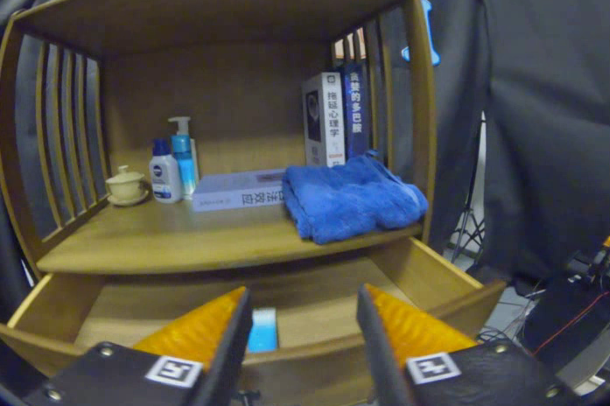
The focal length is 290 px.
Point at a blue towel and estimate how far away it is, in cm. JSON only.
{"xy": [349, 199], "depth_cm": 32.4}
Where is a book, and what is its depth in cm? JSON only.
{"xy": [322, 108], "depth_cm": 47.3}
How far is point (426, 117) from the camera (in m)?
0.32
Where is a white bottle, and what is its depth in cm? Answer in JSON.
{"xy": [163, 164], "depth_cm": 48.1}
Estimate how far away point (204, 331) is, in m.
0.09
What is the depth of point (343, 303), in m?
0.36
